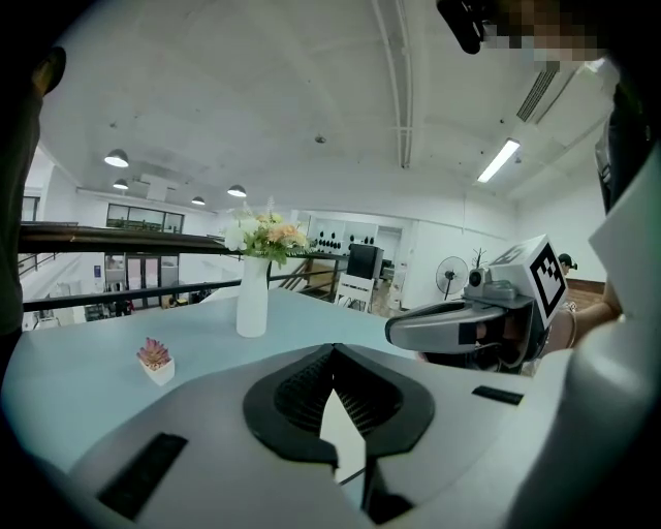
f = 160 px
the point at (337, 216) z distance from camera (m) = 5.27
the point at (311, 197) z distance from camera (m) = 4.02
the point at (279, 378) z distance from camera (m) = 0.06
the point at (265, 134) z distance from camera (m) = 2.70
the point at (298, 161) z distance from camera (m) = 3.97
